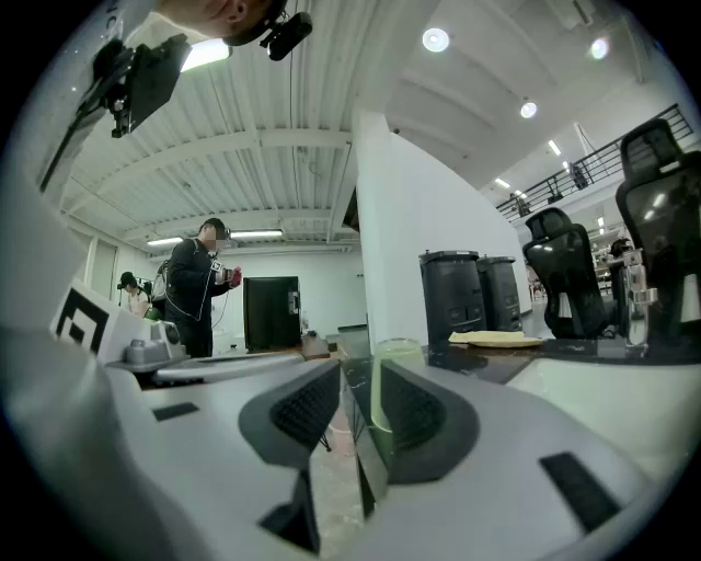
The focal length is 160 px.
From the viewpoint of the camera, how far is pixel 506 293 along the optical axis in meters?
1.369

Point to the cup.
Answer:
(394, 356)

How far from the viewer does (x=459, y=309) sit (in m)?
1.109

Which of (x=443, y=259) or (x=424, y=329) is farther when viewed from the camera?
(x=443, y=259)

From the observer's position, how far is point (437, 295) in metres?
1.156

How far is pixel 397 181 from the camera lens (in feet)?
3.366

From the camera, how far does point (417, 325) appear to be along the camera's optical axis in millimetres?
873

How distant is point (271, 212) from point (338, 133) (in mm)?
2084

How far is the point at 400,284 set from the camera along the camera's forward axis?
888mm

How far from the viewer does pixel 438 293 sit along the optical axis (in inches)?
45.52

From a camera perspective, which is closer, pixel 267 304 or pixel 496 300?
pixel 267 304

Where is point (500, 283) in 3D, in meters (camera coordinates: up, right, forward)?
(-0.047, 1.490, 1.374)

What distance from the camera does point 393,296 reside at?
0.868 metres

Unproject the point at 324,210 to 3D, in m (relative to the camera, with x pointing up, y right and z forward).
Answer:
(1.347, -0.589, 3.125)

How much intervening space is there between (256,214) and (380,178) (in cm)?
296.0

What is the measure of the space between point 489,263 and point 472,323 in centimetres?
79.3

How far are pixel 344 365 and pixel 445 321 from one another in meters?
0.996
